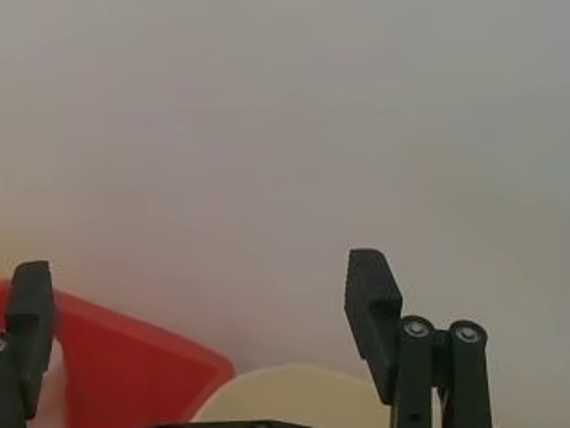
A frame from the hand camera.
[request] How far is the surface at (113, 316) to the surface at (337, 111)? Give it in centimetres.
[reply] around 18.7 centimetres
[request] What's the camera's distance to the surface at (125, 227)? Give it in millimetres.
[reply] around 490 millimetres
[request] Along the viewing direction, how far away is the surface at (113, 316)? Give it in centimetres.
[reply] around 43.6 centimetres
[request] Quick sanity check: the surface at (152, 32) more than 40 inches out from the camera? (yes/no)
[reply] no
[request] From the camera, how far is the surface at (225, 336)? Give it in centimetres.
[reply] around 49.8 centimetres
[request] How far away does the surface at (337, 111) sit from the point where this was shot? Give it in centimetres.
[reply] around 39.0 centimetres
